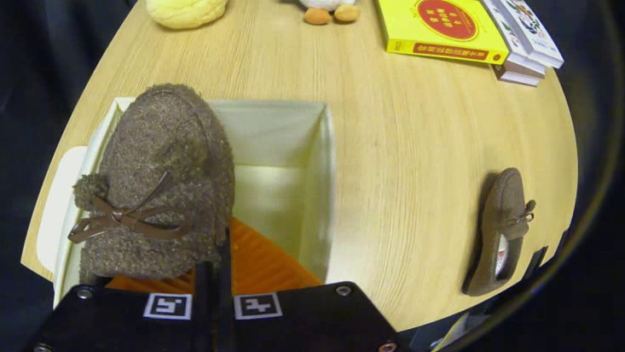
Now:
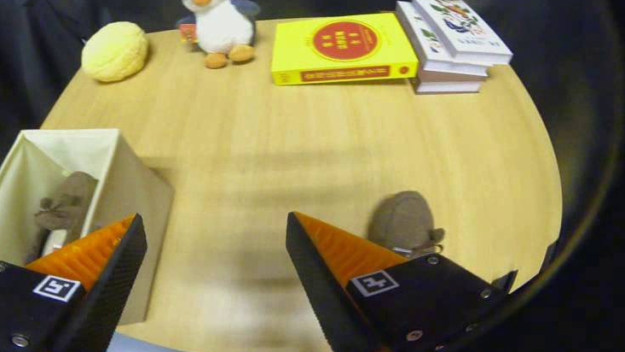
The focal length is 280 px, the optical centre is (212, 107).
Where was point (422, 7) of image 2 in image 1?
[500, 1]
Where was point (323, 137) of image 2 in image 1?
[438, 110]
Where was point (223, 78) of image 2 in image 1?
[328, 36]
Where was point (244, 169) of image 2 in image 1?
[377, 140]
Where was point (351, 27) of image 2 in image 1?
[449, 7]
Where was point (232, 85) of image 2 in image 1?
[340, 46]
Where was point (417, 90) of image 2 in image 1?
[499, 77]
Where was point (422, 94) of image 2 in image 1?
[502, 81]
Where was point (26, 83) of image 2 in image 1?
[50, 31]
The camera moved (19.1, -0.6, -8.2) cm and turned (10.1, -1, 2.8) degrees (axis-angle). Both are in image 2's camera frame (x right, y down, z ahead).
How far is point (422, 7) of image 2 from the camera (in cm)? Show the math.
Same point in image 1: (500, 1)
Lens distortion: too large to triangulate
Estimated depth ≈ 43.4 cm
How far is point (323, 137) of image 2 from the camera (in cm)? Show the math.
Same point in image 1: (438, 110)
Lens distortion: too large to triangulate
Estimated depth ≈ 40.4 cm
